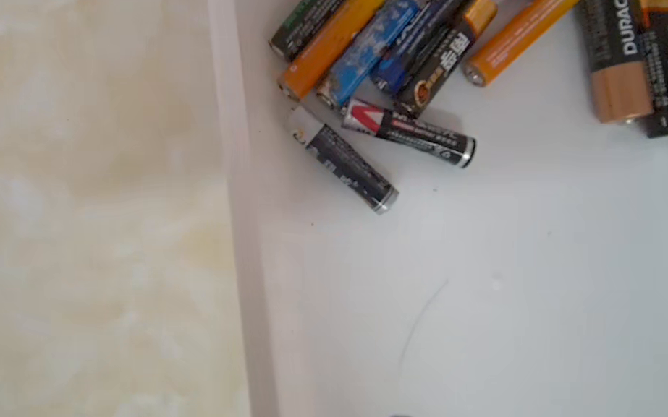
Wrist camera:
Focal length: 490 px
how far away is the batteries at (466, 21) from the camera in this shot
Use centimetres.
16.6 centimeters
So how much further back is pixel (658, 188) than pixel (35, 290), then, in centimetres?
3.9 centimeters
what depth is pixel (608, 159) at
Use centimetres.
19.0 centimeters
